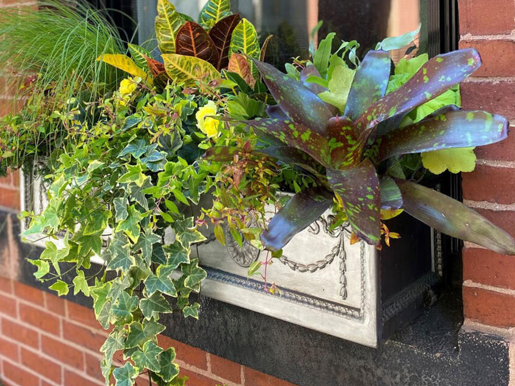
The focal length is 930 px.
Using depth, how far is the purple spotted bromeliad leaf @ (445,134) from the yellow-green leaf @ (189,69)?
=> 0.59 metres
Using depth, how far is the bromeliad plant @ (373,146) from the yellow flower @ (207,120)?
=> 0.30 metres
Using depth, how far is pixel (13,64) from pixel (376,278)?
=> 0.98 metres
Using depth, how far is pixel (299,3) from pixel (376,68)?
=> 0.67 metres
